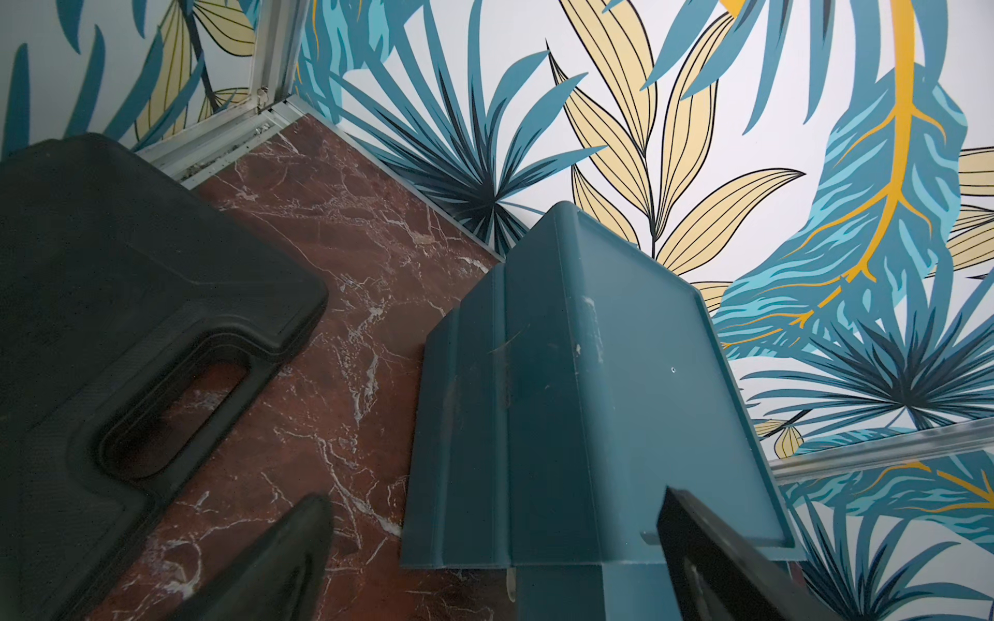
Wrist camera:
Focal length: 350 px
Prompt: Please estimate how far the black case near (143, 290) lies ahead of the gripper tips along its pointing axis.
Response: ~13.4 cm.

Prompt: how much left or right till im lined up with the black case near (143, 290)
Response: 21.8 cm left.

